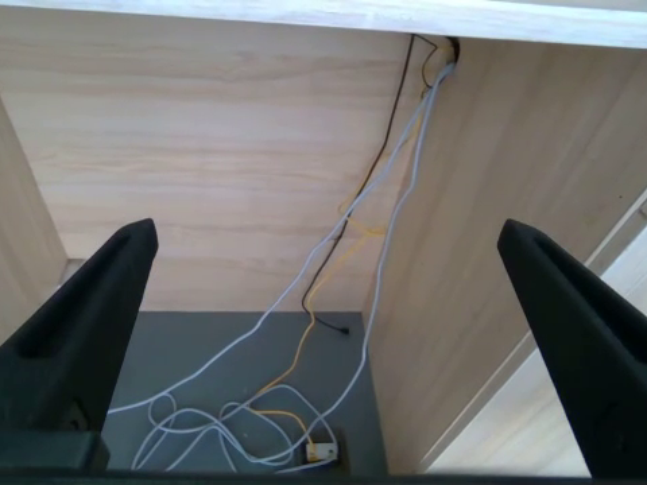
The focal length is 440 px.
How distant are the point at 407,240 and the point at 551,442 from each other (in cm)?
42.3

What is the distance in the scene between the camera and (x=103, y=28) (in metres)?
0.69

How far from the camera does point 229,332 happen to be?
1156 millimetres

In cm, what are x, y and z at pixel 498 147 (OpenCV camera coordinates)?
(22.8, -12.3, 60.3)

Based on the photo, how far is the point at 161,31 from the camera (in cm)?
69.8

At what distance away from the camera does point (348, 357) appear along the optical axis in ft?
3.79

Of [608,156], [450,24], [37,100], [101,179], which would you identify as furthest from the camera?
[101,179]

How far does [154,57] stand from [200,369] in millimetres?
721

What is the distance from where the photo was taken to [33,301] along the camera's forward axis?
2.772 ft

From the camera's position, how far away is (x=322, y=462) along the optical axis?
99.2 cm

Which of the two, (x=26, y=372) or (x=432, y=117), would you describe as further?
(x=432, y=117)

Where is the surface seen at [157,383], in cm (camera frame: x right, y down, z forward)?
(-40.5, 34.5, 105.2)

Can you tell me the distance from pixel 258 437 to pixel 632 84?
3.086 ft

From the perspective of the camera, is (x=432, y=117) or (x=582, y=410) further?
(x=432, y=117)

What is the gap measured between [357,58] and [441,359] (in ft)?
1.71

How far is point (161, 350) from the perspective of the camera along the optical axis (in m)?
1.10

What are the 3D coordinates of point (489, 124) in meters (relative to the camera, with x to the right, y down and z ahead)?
(0.225, -0.159, 0.623)

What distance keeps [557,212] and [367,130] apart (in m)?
0.43

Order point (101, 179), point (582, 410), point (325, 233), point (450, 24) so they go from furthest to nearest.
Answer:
point (325, 233) → point (101, 179) → point (450, 24) → point (582, 410)

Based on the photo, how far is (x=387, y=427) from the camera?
3.324ft

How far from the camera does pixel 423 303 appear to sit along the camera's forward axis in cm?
82.7

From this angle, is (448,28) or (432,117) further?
(432,117)

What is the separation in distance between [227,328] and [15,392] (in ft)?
3.71
